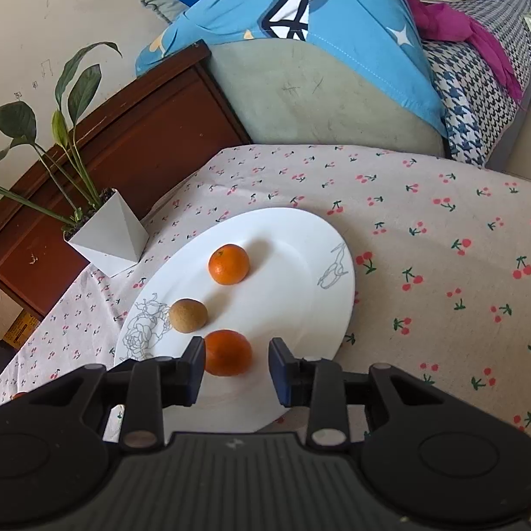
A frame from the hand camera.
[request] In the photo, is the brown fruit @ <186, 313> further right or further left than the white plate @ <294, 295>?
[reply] Left.
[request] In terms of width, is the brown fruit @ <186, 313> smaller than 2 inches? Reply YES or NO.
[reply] YES.
